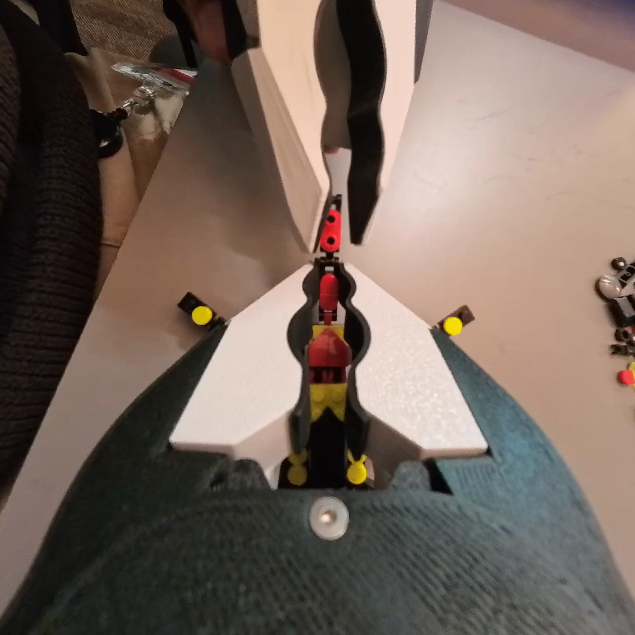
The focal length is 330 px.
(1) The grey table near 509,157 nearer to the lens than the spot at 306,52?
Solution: no
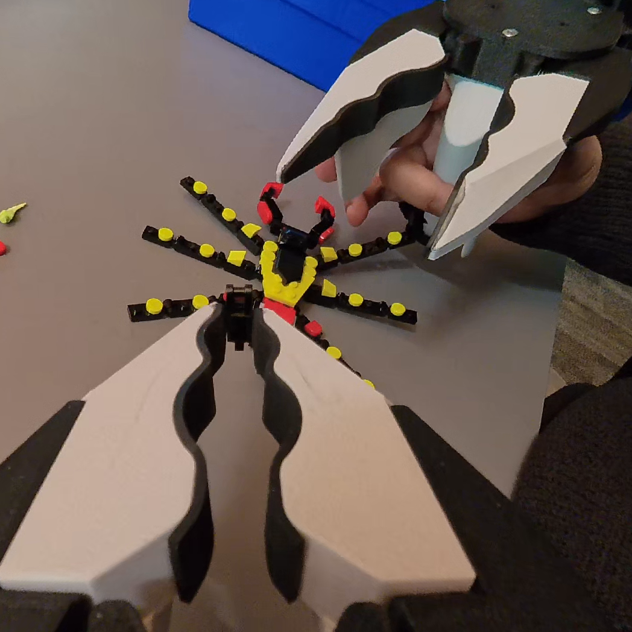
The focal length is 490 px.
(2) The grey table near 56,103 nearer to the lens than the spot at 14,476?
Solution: no
